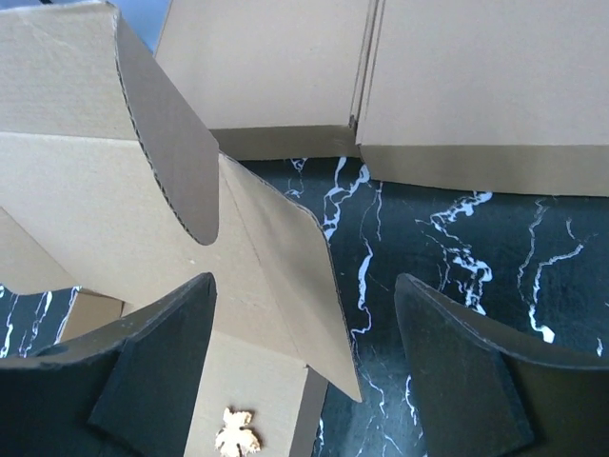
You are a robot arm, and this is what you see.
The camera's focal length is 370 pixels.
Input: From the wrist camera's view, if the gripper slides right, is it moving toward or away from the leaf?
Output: away from
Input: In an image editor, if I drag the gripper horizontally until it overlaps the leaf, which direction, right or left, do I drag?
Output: left
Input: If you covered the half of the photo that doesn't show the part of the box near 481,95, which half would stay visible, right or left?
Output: right
